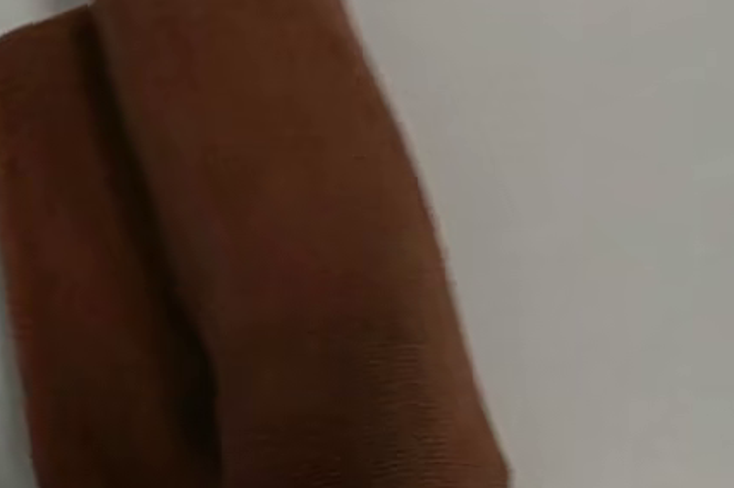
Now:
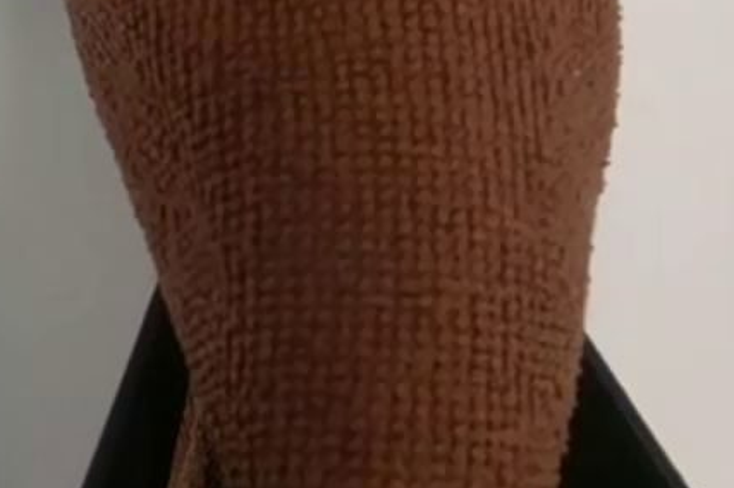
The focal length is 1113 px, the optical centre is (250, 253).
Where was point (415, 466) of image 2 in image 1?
moved
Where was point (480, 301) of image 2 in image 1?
moved
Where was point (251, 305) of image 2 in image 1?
on the gripper
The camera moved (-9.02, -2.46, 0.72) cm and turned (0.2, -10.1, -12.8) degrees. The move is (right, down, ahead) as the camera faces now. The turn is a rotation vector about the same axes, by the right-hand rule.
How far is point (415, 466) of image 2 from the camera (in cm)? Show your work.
In image 1: it moved, so can't triangulate
Depth by eye ≈ 7.3 cm
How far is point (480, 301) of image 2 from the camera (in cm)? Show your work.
In image 1: it moved, so can't triangulate
Depth by eye ≈ 7.4 cm
